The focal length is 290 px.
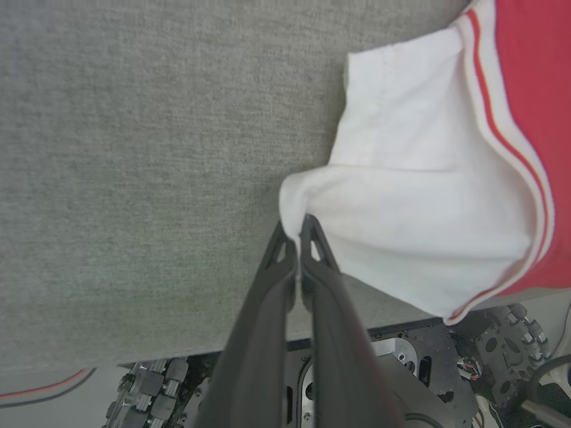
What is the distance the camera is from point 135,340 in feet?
0.420

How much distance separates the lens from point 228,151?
0.109m

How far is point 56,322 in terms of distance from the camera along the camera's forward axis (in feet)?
0.377

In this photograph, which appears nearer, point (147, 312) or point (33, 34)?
point (33, 34)

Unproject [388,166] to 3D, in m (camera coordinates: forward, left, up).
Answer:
(0.111, -0.040, 0.019)

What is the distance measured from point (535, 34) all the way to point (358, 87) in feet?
0.286

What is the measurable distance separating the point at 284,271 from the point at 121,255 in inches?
2.79

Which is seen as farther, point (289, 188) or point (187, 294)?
point (187, 294)

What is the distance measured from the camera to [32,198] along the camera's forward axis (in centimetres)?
9.6

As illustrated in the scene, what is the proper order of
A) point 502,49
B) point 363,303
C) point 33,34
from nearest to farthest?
point 33,34 → point 502,49 → point 363,303

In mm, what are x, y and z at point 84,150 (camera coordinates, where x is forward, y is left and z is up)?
(96, 68, 22)

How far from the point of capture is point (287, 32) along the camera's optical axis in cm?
10.1

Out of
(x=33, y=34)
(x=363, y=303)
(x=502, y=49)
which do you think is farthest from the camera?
(x=363, y=303)

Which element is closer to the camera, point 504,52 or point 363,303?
point 504,52

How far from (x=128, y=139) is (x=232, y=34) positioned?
0.051m

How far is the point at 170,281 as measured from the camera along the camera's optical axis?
0.399 feet

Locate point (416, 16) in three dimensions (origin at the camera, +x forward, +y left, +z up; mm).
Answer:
(111, -53, 79)

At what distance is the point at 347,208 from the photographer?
0.356 feet

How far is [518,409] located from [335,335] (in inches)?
21.49

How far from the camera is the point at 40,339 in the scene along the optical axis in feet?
0.379

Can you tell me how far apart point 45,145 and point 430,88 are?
13.4 centimetres

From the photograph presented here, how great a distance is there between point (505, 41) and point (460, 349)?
1.446ft

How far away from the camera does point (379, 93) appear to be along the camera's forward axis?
0.097 metres
